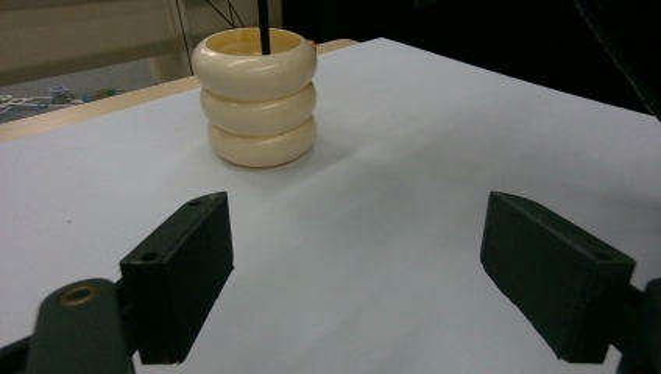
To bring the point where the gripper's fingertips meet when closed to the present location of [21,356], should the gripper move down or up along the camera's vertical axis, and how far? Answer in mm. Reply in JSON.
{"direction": "down", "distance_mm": 22}

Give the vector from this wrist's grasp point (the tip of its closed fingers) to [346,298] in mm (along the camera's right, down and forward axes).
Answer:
(0, 62, 93)

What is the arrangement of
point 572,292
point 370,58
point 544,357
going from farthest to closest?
point 370,58, point 544,357, point 572,292

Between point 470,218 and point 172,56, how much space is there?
172.1cm

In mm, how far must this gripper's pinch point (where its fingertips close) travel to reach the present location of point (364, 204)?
163

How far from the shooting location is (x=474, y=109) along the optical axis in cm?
41.9

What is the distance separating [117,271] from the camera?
215mm

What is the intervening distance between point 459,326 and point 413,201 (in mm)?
109

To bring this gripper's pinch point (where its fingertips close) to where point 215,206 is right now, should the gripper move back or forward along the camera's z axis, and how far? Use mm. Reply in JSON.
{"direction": "back", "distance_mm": 25}

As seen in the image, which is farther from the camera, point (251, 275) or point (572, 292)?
point (251, 275)

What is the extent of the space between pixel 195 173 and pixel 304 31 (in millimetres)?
1235

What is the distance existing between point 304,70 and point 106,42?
4.884 feet

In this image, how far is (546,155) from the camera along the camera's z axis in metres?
0.344

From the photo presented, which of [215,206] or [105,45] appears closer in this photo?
[215,206]

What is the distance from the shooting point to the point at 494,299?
0.209 m

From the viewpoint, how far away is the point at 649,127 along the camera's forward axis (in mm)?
399

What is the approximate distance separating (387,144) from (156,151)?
22.7cm

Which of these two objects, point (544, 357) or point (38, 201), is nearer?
point (544, 357)

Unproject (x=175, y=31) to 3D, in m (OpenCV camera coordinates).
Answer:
(-0.679, -0.683, 1.482)

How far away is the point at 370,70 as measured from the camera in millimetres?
515

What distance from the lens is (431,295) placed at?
0.689ft

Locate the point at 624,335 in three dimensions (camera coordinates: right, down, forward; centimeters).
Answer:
(5.7, 2.9, 6.4)

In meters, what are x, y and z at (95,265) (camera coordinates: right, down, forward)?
(-0.151, 0.052, 0.217)

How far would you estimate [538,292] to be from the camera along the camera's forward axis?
0.261 feet

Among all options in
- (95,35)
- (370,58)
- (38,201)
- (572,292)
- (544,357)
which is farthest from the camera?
(95,35)

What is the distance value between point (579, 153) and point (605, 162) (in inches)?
0.94

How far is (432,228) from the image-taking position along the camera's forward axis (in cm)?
25.6
